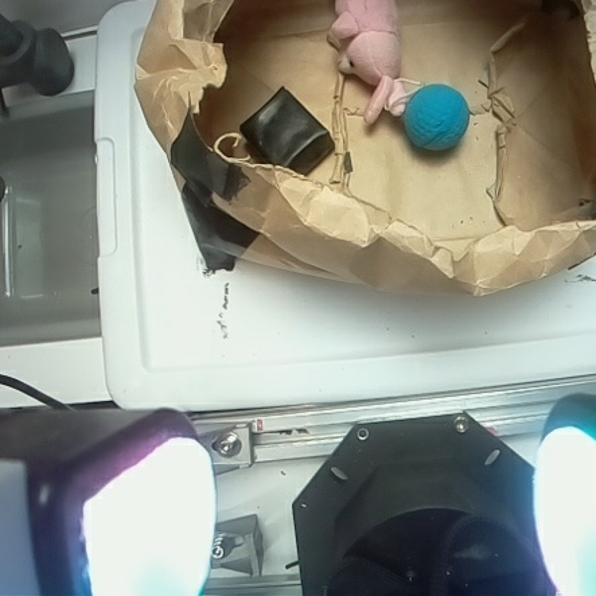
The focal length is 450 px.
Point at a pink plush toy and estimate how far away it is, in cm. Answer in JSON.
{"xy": [365, 30], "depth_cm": 27.3}
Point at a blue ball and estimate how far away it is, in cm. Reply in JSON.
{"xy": [437, 110], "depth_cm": 27.1}
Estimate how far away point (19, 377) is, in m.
0.309
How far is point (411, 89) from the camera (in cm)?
29.2
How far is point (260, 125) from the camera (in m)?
0.281
